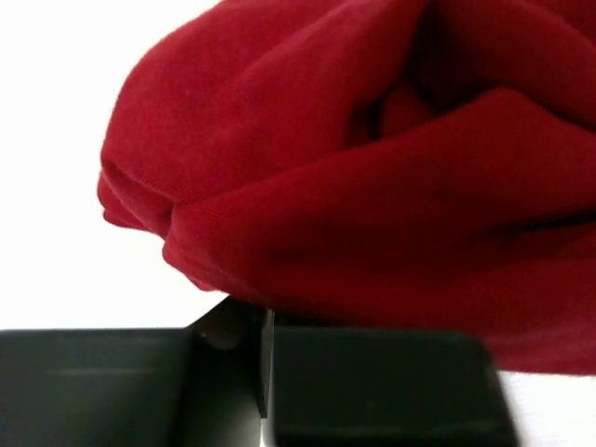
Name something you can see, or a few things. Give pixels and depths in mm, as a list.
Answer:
- bunched red cloth (372, 186): 68 mm

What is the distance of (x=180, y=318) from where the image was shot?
0.681 feet

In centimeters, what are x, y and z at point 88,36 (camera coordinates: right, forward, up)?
(-7.5, 13.3, 7.0)

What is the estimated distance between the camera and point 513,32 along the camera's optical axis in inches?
2.68

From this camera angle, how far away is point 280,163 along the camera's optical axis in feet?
0.24

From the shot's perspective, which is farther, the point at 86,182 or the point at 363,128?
the point at 86,182

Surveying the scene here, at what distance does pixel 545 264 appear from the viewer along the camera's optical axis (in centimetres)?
7.4

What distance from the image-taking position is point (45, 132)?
15.9 centimetres

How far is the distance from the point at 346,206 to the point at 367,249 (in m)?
0.01

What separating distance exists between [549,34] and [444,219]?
3.9 cm

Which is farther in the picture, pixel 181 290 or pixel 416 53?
pixel 181 290

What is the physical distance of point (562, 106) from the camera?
0.07 m

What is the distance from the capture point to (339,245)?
7.3 cm

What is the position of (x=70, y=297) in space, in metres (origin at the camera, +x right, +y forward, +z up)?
(-0.134, 0.220, -0.043)

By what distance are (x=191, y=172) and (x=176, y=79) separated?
0.076 feet

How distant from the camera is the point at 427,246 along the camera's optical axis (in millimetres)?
75

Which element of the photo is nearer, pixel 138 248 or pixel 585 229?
pixel 585 229
